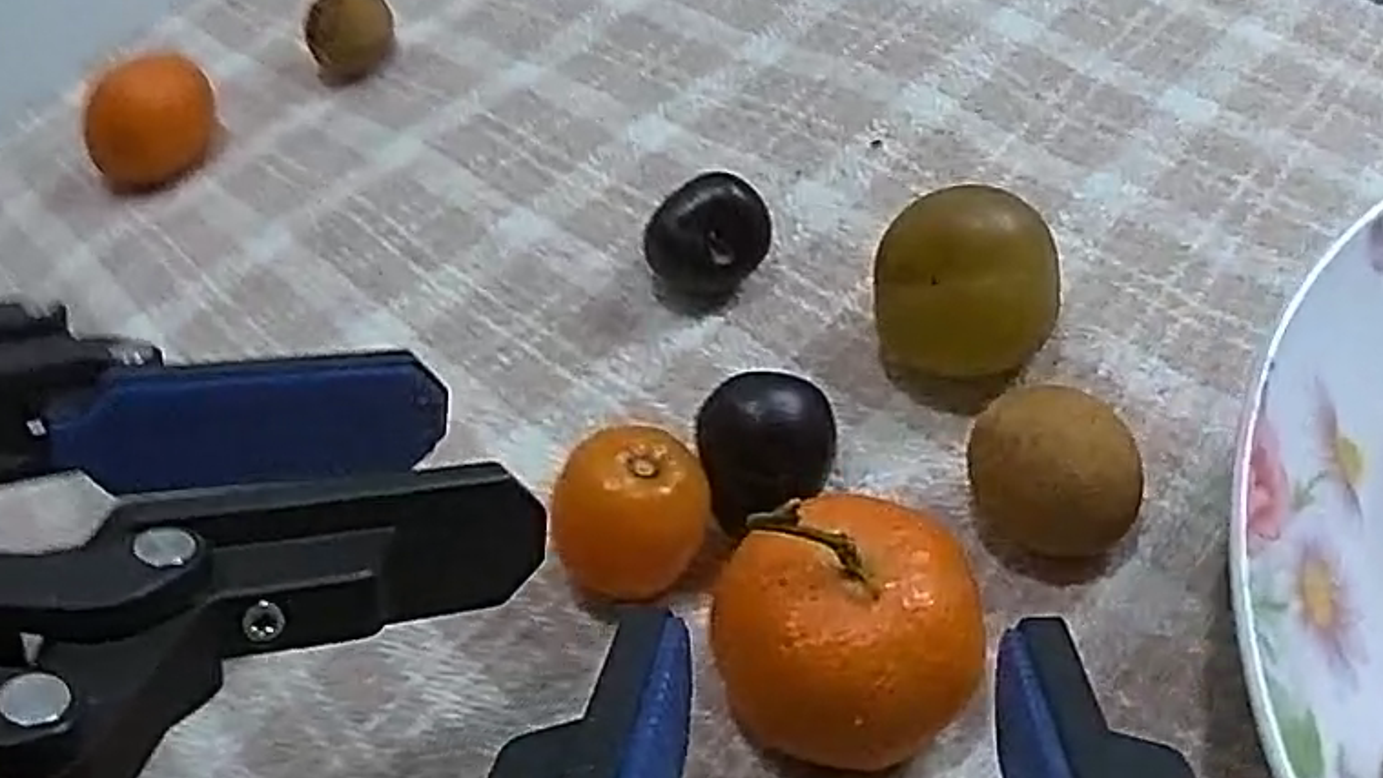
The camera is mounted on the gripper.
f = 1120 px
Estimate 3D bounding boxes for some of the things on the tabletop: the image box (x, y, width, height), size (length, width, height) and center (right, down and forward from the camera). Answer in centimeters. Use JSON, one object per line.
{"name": "black round fruit", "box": [643, 171, 130, 131], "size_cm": [2.4, 1.4, 1.8], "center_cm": [0.4, -2.6, 21.1]}

